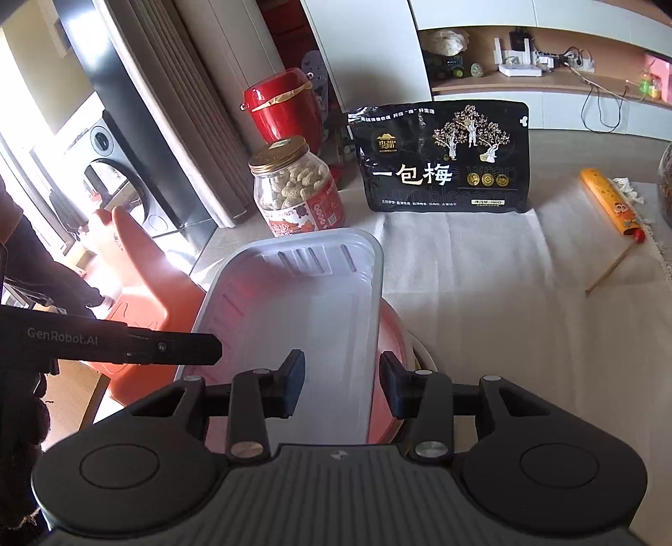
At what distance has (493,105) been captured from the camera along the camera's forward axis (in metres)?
0.30

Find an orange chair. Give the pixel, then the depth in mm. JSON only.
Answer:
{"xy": [134, 269], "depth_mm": 559}

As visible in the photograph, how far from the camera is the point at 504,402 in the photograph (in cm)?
7.6

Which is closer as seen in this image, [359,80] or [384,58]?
[384,58]

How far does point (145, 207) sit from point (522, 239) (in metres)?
1.78

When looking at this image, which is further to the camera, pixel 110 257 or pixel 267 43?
pixel 267 43

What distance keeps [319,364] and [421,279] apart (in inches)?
9.30

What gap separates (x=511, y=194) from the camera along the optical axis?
1.188 feet

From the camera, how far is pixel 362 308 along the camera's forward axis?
0.578ft

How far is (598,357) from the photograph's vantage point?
0.23 m

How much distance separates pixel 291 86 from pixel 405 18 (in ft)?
2.06

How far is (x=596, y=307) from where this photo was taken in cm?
26.3

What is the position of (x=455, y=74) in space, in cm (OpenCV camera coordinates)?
(58.4, -104.9, 124.5)

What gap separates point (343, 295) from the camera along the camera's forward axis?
18.7cm

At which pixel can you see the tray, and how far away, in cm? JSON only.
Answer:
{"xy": [293, 306], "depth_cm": 19.9}

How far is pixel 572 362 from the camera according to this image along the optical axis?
0.793ft

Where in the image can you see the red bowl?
(392, 340)

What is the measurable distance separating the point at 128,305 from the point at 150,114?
2.853 feet

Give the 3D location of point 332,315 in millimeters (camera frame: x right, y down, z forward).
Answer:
(-4, 19, 181)
